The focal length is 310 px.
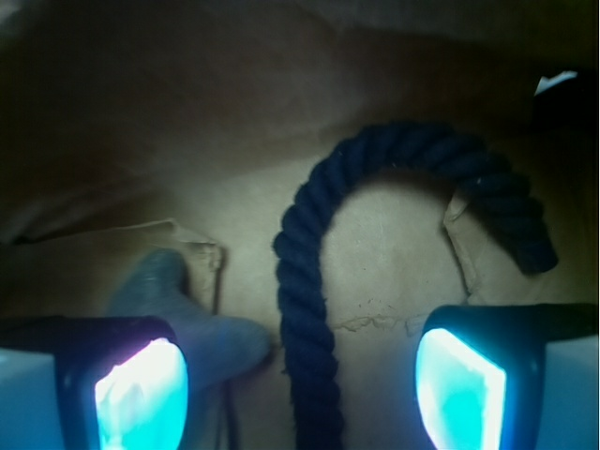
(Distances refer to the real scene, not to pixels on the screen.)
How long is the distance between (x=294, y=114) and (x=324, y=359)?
0.09m

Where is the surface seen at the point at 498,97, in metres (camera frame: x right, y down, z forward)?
(0.086, -0.053, 0.117)

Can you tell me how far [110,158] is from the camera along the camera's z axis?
123 mm

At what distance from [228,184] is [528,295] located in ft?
0.42

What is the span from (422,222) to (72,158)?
140 mm

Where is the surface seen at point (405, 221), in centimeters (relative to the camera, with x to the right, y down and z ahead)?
(5.0, -0.3, 12.7)

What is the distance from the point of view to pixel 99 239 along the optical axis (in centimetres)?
13.3

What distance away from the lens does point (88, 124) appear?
105 mm

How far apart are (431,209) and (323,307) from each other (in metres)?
0.06

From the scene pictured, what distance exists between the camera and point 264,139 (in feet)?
0.42

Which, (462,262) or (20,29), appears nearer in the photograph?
(20,29)

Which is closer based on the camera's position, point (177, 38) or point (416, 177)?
point (177, 38)

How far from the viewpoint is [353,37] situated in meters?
0.10

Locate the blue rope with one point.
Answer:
(304,300)

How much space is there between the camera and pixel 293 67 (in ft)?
0.36

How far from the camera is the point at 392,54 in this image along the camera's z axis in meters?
0.11

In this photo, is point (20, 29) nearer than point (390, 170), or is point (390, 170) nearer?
point (20, 29)

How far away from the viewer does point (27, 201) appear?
0.380 feet
